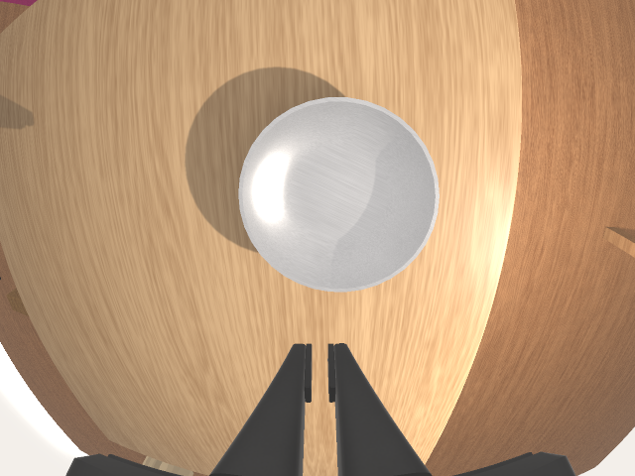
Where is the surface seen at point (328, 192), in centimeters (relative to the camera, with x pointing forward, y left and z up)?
(22.7, -0.9, 3.5)

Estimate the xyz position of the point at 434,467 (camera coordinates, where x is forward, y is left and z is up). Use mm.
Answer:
(1842, -992, -1954)

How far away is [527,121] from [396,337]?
1.145m

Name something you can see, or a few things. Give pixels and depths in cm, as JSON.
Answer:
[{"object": "bowl", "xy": [338, 194], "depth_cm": 22.7}]

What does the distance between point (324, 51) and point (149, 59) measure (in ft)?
0.512

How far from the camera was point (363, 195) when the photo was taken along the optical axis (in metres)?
0.225

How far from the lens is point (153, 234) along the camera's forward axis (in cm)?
26.0

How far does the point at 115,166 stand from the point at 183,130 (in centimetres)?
8.8

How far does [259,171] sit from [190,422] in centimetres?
42.2

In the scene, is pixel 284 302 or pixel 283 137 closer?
pixel 283 137

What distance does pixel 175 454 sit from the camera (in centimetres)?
45.2

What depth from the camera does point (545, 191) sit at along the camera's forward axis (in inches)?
39.55

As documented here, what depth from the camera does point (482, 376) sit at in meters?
1.397

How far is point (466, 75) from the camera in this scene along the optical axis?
0.186 meters

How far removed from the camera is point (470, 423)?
62.14 inches

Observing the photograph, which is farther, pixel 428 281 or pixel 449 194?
pixel 428 281

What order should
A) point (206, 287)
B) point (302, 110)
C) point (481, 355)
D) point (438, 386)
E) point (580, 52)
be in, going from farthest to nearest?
1. point (481, 355)
2. point (580, 52)
3. point (438, 386)
4. point (206, 287)
5. point (302, 110)

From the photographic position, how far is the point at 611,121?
2.707 feet
